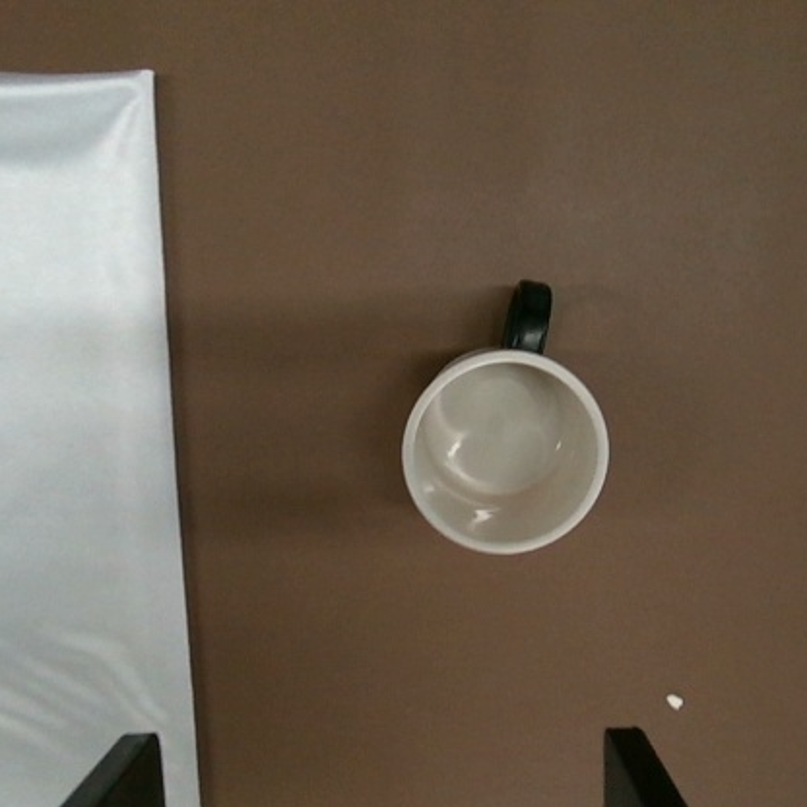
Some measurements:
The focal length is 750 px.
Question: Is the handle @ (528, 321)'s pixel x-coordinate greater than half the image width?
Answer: yes

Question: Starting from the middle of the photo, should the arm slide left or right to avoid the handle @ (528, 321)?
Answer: left

